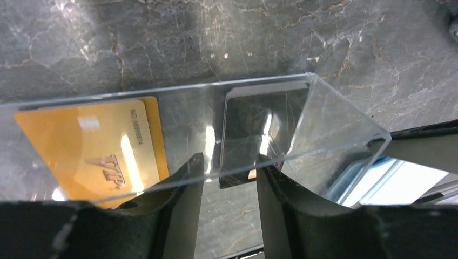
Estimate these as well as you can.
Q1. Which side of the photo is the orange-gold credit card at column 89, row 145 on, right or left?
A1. left

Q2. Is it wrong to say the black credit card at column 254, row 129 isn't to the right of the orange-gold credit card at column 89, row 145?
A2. yes

